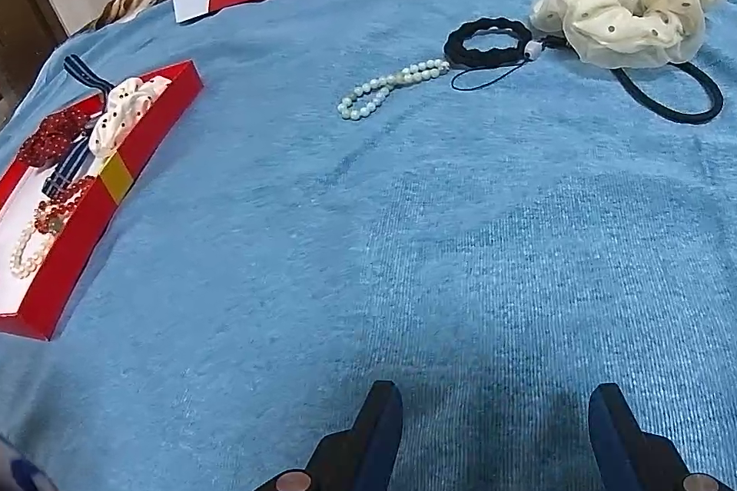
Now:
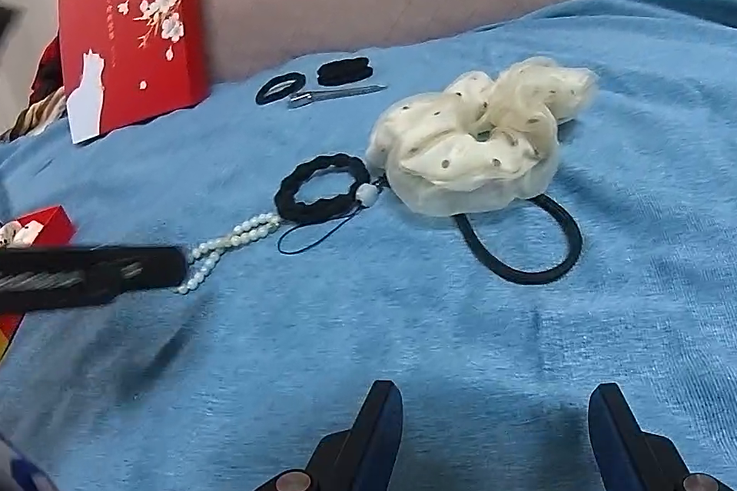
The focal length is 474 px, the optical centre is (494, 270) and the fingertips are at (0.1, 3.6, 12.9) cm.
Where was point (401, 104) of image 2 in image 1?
out of view
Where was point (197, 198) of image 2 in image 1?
[359, 45]
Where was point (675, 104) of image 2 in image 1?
out of view
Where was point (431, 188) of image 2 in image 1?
[598, 46]
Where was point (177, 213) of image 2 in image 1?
[340, 57]
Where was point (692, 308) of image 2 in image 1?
out of view
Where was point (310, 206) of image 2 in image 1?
[484, 53]
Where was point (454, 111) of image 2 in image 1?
out of view
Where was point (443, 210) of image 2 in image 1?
[607, 64]
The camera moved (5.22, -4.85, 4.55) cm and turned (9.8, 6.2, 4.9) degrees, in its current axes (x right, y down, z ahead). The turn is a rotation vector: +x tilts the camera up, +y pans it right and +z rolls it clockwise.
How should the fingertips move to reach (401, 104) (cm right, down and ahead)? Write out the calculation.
Same point in image 1: out of view, so can't triangulate
Estimated depth ≈ 23.6 cm
Right of the camera ≈ -4.9 cm
Down from the camera ≈ -8.7 cm
Offset = (right, down, depth) - fingertips = (-4.9, -8.7, 23.6) - (0.1, 3.6, 12.9) = (-5.0, -12.3, 10.7) cm
Would closing now pinch that exact spot? no
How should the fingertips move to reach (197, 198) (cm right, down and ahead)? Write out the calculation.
Same point in image 1: (359, 45)
Lens distortion: too large to triangulate
Estimated depth ≈ 26.7 cm
Right of the camera ≈ -19.7 cm
Down from the camera ≈ -4.8 cm
Offset = (right, down, depth) - fingertips = (-19.7, -4.8, 26.7) - (0.1, 3.6, 12.9) = (-19.8, -8.4, 13.8) cm
Would closing now pinch that exact spot? no
